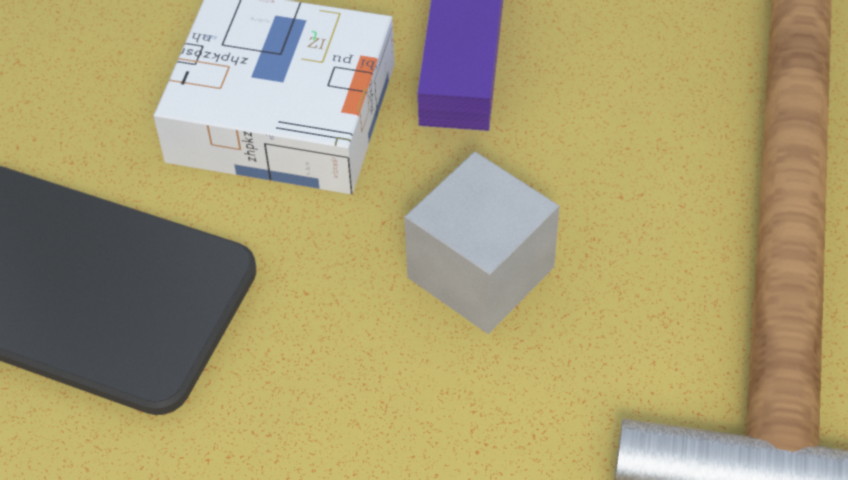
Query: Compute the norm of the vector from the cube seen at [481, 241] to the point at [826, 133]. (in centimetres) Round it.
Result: roughly 15cm
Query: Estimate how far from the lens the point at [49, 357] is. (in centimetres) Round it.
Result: roughly 56cm
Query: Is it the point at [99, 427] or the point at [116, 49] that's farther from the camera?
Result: the point at [116, 49]
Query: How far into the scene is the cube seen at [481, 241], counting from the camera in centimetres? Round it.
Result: roughly 55cm
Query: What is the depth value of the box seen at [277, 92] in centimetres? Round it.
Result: roughly 61cm
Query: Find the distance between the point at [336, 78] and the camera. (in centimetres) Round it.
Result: roughly 61cm
